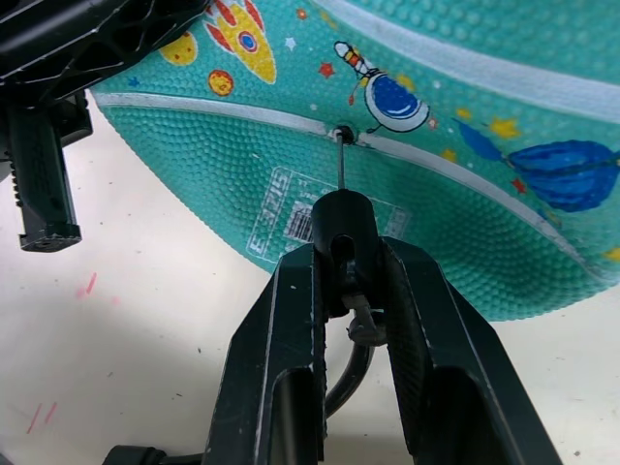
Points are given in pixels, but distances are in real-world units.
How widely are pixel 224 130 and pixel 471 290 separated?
0.092 metres

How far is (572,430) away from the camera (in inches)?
6.21

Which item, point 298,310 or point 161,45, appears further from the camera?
point 161,45

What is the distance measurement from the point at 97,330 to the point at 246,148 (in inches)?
7.25

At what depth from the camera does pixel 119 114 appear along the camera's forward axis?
125mm

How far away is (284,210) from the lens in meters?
0.131

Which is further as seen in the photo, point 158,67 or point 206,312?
point 206,312

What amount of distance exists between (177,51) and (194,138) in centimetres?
2.6

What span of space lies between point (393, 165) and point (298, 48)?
0.044m

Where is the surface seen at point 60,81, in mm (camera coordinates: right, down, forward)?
(-69, -41, 104)

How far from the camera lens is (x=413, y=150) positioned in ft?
0.365

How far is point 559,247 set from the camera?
0.284ft

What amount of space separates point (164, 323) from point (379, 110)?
181mm

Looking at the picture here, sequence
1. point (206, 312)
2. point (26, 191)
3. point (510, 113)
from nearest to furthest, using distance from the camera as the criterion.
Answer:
point (510, 113)
point (26, 191)
point (206, 312)

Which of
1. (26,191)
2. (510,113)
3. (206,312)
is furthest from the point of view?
(206,312)

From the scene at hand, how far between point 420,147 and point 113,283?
0.690 ft

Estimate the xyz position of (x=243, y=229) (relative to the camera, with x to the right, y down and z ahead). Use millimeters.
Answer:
(-24, 0, 134)

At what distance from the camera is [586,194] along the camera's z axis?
6.9cm

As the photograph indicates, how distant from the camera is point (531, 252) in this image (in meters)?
0.095

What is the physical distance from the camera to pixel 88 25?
0.090 meters

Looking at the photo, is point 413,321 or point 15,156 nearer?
point 413,321

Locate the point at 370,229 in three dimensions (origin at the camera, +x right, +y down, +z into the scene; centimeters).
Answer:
(1.5, 0.0, 9.3)

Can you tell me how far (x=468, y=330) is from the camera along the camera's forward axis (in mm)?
65
